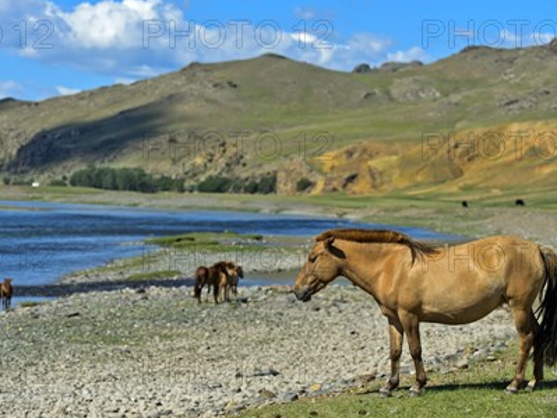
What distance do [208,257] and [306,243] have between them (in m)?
13.5

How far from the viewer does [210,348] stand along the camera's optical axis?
82.4 feet

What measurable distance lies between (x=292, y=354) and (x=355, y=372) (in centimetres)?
345

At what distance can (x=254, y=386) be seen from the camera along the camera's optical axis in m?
19.6

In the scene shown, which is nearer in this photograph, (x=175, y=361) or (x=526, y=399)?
(x=526, y=399)

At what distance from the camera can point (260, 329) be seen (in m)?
28.4

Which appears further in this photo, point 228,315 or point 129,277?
point 129,277

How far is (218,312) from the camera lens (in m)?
32.3

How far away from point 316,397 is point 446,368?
3.57m

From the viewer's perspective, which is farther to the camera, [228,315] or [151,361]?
[228,315]

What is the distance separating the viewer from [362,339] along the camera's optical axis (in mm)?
26155

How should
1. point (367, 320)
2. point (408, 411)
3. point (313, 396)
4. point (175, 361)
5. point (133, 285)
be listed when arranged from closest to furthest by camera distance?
point (408, 411), point (313, 396), point (175, 361), point (367, 320), point (133, 285)

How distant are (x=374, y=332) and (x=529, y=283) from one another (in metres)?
12.8

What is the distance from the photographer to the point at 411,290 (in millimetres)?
15095

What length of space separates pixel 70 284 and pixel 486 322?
24355 mm

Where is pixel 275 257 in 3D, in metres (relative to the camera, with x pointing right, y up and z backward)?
(-0.18, -3.13, -59.17)

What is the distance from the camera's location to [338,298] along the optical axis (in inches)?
1429

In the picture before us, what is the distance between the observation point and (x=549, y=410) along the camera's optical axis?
44.4 feet

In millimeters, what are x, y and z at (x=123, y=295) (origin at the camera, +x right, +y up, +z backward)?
(-6266, -3500, -37395)

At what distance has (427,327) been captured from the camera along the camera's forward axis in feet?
89.3

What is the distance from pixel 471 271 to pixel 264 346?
11264 millimetres

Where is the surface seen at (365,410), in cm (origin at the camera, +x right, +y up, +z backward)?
(133, -310, -1430)

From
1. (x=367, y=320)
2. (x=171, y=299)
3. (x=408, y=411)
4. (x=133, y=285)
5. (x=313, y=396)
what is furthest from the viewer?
(x=133, y=285)
